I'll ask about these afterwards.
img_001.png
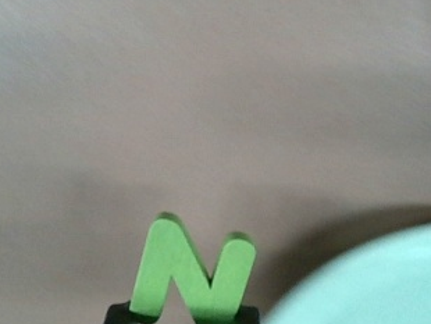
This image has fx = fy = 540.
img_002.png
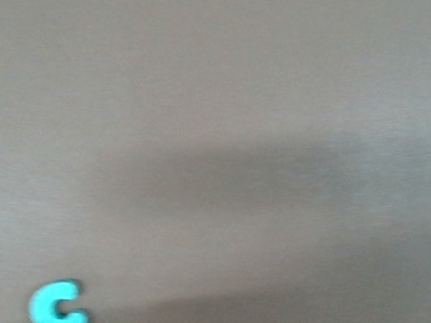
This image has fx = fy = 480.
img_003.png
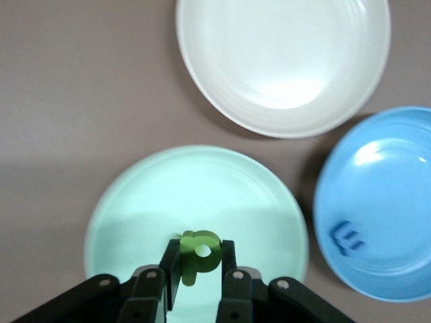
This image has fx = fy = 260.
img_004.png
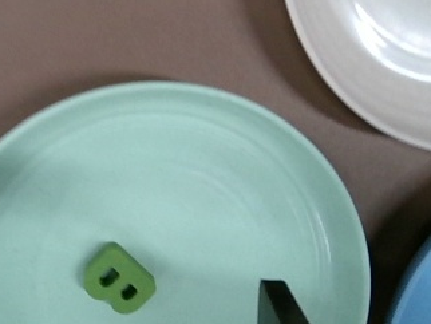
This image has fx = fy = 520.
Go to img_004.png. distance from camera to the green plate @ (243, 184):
9.7in
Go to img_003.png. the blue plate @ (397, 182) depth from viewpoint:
10.9in
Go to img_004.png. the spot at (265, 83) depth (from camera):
9.7in
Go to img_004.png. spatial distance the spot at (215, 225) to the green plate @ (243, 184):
1.0in
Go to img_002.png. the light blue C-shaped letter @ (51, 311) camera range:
8.1in
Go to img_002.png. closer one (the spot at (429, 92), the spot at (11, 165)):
the spot at (11, 165)
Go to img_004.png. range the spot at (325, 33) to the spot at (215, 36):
1.9in
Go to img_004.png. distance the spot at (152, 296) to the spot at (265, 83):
4.5in
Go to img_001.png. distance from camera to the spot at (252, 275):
8.9in
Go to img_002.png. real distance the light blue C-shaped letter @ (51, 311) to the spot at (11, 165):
2.7in
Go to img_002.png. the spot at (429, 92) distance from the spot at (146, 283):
6.5in
